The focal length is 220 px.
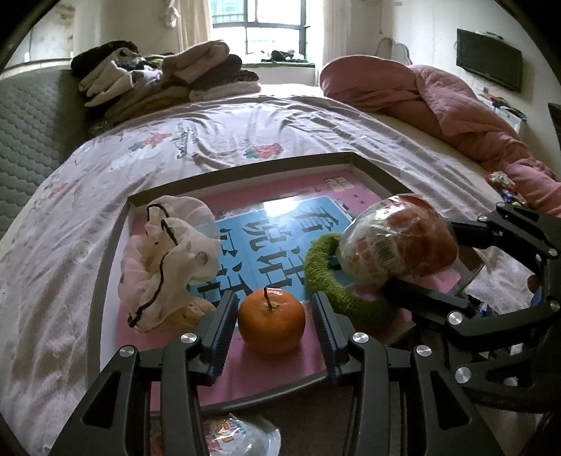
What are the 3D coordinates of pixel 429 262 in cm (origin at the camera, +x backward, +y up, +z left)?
(-9.6, -1.2, -8.3)

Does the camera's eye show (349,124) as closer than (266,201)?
No

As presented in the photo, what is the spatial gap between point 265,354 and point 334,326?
0.185 ft

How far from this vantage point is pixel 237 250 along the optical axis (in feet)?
0.59

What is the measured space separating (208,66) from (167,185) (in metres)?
0.98

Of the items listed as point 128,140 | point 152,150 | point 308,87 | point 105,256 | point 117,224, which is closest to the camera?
point 105,256

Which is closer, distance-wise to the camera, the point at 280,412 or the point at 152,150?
the point at 280,412

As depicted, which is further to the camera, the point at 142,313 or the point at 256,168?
the point at 256,168

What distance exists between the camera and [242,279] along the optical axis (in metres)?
0.16

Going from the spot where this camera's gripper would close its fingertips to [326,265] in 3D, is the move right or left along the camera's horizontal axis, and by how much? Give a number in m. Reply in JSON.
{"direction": "right", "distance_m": 0.034}

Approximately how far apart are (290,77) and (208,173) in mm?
2852

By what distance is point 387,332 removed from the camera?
121 millimetres

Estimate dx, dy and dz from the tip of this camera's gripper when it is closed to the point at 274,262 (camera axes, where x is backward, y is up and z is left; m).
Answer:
(-0.040, 0.017, 0.002)

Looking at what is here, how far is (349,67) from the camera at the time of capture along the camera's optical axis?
1.922 ft

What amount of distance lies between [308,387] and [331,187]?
0.22 metres

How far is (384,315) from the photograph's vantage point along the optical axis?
0.11 m

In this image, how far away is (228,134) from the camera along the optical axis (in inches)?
15.72

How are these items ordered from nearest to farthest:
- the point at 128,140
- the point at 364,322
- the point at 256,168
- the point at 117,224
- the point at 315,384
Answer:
the point at 315,384
the point at 364,322
the point at 117,224
the point at 256,168
the point at 128,140

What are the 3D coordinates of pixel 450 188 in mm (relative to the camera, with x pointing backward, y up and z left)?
(-264, 86, -285)

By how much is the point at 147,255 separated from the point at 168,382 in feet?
0.36

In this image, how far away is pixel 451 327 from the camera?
6.5cm

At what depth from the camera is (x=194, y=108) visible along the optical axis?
0.60 m

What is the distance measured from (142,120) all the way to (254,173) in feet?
2.20

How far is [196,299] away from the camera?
11.7 centimetres

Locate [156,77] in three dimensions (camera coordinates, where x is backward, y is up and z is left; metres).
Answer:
(-0.815, 0.917, 0.679)

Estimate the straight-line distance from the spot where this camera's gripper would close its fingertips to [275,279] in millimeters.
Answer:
30

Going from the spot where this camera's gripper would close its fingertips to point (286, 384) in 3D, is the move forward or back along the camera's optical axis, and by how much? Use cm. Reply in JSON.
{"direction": "back", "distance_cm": 2.7}
